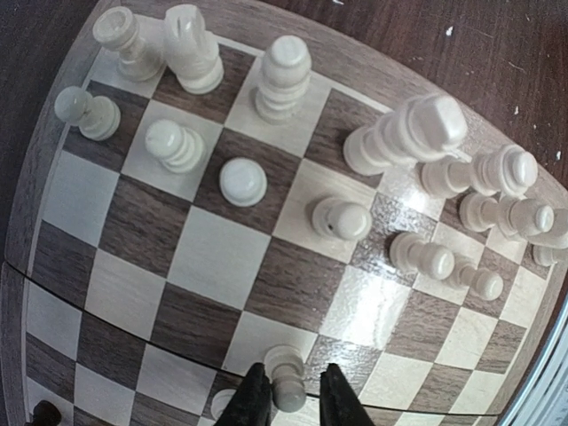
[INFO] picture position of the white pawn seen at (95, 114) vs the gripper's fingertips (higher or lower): higher
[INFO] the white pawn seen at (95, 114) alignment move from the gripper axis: 6.8 centimeters left; 8.6 centimeters up
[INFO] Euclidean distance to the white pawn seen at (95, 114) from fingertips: 11.2 centimeters
